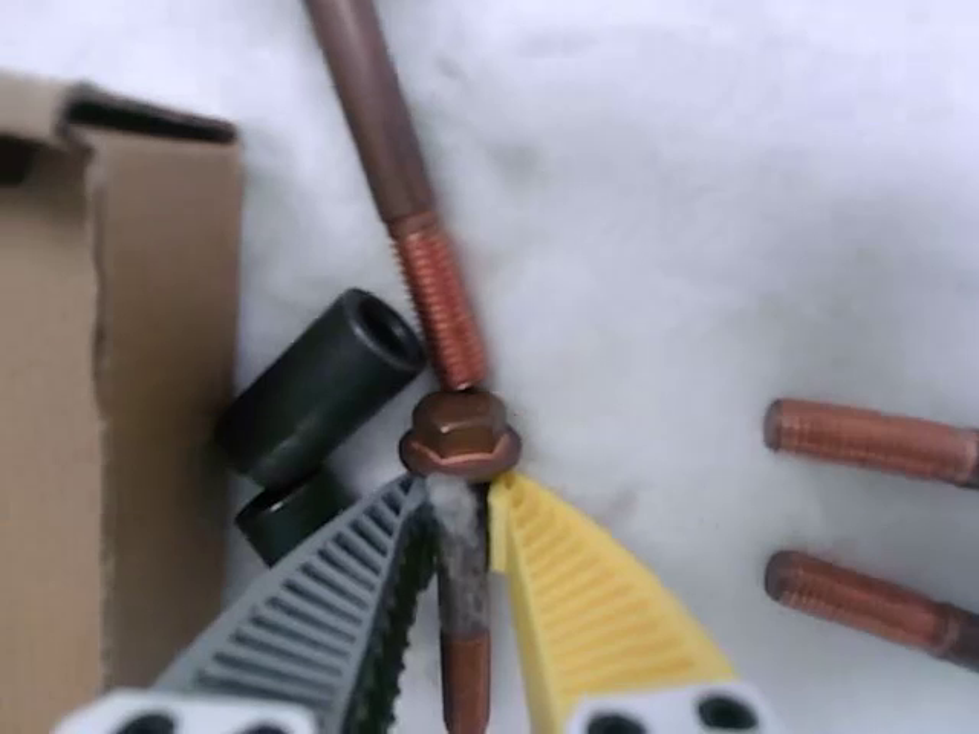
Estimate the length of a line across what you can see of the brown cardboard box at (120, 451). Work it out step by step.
True size ~ 8.8 cm
Endpoints: (120, 98), (120, 684)
Size in pixels = 684 - 98 = 586 px
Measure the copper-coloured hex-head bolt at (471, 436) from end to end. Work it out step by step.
True size ~ 2.0 cm
Endpoints: (404, 436), (519, 436)
Size in pixels = 519 - 404 = 115 px
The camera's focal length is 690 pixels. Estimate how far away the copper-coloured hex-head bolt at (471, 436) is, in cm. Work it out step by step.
Distance = focal length * true size / size in pixels = 690 * 2.0 / 115 = 12.0 cm
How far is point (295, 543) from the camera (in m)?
0.13
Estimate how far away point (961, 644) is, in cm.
12.4
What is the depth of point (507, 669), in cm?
15.1
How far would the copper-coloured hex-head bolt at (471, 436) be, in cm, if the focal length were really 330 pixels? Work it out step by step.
Distance = focal length * true size / size in pixels = 330 * 2.0 / 115 = 5.7 cm
